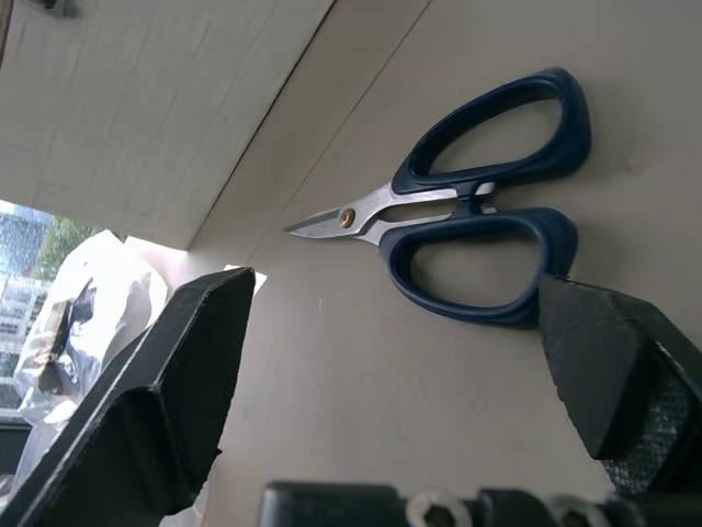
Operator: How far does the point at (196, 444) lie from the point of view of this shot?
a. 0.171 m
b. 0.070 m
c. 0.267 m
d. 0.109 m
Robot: b. 0.070 m
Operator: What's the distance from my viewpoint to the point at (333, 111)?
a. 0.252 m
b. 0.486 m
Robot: a. 0.252 m
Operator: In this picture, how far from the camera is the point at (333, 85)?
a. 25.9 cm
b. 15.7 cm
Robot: a. 25.9 cm
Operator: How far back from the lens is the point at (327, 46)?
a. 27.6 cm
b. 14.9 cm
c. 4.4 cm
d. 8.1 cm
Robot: a. 27.6 cm
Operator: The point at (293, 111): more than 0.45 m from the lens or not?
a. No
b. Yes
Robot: a. No
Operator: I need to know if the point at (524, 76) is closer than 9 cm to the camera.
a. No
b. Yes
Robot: a. No
